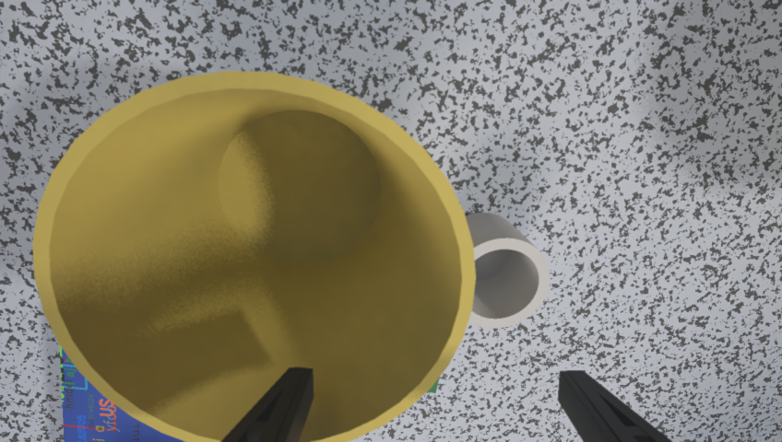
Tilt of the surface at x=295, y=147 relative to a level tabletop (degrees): 0°
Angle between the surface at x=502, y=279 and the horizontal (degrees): 86°
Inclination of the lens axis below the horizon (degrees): 68°
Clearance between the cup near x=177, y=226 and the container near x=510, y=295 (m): 0.019 m
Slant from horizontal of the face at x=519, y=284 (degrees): 88°
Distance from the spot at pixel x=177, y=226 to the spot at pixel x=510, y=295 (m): 0.116 m
